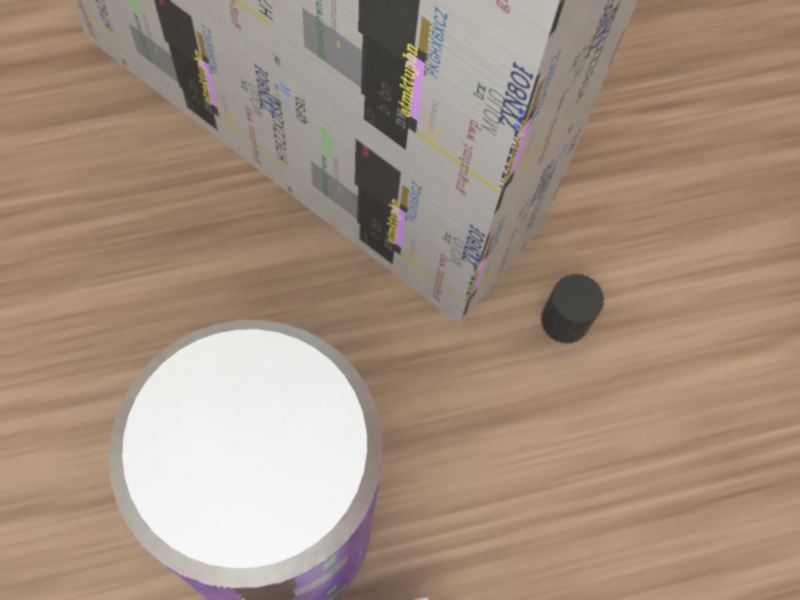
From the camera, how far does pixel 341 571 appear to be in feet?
0.976

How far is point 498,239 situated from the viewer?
0.344 m

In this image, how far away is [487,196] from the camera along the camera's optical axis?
302 millimetres

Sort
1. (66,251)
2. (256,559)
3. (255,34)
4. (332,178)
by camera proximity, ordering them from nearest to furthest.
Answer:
(256,559) < (255,34) < (332,178) < (66,251)

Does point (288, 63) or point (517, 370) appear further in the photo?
point (517, 370)

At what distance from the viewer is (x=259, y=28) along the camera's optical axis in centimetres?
31.8

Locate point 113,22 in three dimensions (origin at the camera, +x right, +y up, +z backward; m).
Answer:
(-0.107, 0.104, -0.398)

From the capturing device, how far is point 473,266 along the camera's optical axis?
0.347 meters

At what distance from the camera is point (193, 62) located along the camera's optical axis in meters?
0.375

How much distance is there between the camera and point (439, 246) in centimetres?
35.3

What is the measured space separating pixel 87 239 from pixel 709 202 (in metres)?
0.242

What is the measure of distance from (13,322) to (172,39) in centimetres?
11.8

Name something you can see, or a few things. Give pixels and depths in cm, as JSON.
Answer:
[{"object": "cap", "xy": [572, 308], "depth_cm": 37.7}]

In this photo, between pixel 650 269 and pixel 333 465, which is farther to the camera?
pixel 650 269

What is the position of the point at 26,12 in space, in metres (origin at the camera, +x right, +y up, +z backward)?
(-0.153, 0.118, -0.437)

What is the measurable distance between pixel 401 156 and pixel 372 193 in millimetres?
39

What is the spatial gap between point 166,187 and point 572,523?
19.8 centimetres

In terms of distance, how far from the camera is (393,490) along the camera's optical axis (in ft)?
1.228
